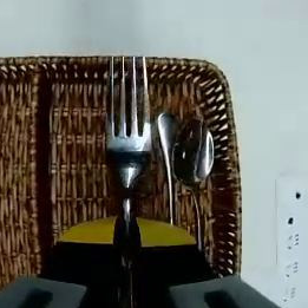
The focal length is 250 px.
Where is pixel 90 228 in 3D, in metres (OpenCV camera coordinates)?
(-0.027, 0.034, 0.106)

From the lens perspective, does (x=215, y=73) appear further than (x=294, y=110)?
No

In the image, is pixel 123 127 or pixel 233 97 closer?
pixel 123 127

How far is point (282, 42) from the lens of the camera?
0.309 m

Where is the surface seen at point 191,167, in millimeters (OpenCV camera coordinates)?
(35, 12, 231)

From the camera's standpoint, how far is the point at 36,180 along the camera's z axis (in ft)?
0.661

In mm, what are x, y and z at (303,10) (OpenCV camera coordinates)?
(286, -242, 340)

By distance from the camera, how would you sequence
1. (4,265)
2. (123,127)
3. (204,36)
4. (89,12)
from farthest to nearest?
1. (204,36)
2. (89,12)
3. (4,265)
4. (123,127)

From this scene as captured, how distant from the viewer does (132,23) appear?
0.835 ft

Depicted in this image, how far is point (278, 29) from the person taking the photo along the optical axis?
1.020 ft

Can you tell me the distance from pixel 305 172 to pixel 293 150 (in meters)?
0.038

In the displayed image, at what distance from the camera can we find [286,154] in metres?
0.286

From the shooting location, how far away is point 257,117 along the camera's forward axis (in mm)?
280

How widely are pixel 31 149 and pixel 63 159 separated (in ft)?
0.113

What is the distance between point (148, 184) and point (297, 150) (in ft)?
0.669

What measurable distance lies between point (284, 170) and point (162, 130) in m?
0.170

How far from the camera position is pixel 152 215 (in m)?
0.232

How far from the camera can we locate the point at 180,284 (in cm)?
7.2

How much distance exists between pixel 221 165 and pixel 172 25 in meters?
0.170

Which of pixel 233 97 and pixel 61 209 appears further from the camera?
pixel 233 97

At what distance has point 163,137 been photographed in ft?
0.779

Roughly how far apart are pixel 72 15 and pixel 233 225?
0.896 feet

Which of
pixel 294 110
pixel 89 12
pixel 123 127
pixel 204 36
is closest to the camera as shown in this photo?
pixel 123 127
